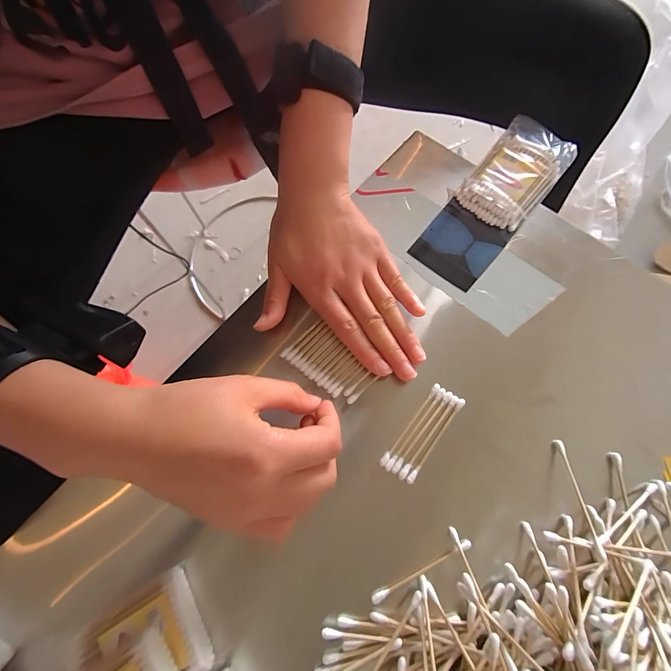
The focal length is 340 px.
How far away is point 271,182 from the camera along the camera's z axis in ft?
2.821

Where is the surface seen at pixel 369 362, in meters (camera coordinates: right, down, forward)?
(0.025, 0.020, 0.248)

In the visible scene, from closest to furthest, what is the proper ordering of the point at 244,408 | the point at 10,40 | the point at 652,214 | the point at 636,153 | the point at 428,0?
the point at 244,408
the point at 10,40
the point at 428,0
the point at 636,153
the point at 652,214

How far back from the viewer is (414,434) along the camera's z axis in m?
0.242

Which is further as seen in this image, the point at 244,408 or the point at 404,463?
the point at 404,463

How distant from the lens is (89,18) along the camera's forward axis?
24.3 cm

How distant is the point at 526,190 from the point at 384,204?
12.3 cm

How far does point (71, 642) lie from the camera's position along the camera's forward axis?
0.674ft

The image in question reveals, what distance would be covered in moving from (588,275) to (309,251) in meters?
0.231

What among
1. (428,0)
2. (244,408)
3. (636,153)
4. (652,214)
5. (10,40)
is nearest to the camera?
(244,408)

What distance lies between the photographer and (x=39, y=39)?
0.229 meters

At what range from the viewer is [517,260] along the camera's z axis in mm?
286

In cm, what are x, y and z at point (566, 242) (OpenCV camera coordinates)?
(20.1, -8.1, 29.4)

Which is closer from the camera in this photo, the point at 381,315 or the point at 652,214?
the point at 381,315

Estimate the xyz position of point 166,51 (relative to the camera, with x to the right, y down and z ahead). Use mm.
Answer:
(-126, -212, 251)

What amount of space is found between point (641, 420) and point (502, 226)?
7.12 inches

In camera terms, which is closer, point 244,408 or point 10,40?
point 244,408

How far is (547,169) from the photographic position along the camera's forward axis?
29.7 centimetres

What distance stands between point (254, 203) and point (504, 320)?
28.91 inches

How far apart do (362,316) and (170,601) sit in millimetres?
217

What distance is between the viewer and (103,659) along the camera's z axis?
0.629ft

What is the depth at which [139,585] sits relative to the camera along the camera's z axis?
215mm

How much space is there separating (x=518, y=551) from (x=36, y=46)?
479 mm
